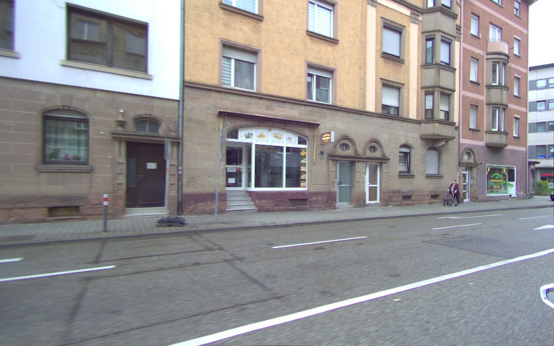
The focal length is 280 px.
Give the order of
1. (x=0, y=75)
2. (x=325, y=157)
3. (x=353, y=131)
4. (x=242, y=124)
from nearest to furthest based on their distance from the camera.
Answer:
(x=0, y=75) → (x=242, y=124) → (x=325, y=157) → (x=353, y=131)

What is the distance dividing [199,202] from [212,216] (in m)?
1.05

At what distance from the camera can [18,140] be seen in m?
8.37

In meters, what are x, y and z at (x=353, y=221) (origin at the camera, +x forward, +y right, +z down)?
(10.43, 2.71, 1.64)

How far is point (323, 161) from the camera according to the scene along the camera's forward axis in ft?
45.6

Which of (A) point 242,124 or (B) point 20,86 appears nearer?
(B) point 20,86

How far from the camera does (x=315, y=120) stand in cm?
1339

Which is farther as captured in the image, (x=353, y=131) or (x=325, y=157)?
(x=353, y=131)

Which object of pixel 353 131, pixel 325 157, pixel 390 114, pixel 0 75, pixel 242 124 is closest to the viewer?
pixel 0 75

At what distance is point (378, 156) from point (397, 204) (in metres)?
2.80

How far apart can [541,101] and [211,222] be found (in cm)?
5362

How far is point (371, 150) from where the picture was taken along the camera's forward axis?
15.9m

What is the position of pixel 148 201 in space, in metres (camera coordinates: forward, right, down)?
(10.44, -4.79, 0.92)

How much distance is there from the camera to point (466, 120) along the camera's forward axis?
65.9 feet

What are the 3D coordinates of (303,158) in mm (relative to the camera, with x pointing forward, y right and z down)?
(13559, 1155, -747)

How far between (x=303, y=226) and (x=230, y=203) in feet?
12.6

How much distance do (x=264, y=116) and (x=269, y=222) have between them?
4643mm

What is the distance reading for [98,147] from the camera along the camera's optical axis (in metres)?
9.33

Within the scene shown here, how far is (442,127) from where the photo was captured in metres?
17.5

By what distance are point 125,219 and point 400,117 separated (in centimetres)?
1491

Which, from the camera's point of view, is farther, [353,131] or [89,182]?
[353,131]

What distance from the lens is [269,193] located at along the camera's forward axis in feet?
40.6

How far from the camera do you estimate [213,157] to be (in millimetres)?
11237
